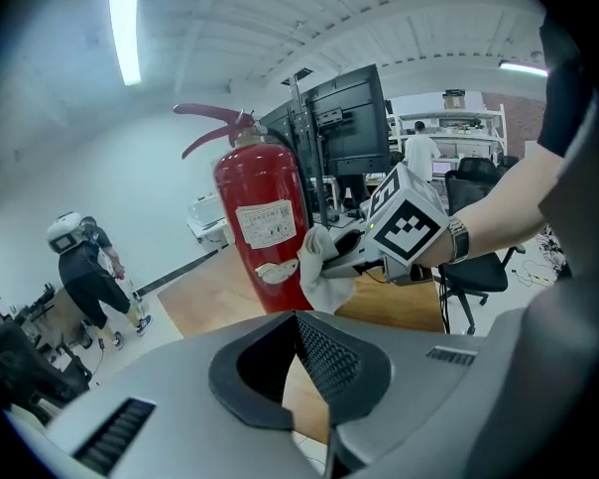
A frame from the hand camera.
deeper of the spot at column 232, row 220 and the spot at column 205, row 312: the spot at column 205, row 312
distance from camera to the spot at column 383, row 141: 72.8 cm
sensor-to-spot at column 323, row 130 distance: 90.5 cm
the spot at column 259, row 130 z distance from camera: 19.4 cm
